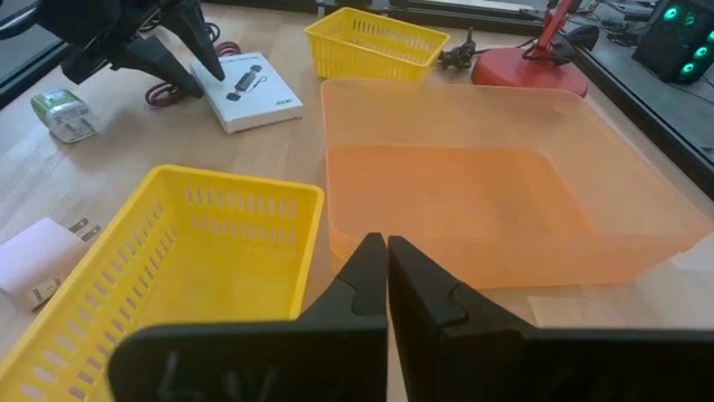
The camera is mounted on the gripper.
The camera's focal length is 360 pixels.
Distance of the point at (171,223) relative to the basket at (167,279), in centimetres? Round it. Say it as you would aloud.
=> Four centimetres.
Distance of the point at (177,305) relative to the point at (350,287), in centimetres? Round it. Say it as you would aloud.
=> Nineteen centimetres.
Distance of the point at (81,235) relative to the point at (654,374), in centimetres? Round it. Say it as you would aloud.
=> Thirty centimetres.
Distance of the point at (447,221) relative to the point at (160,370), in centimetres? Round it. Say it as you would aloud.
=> Twenty-nine centimetres.
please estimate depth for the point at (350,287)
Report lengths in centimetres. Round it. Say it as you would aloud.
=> Seven centimetres.
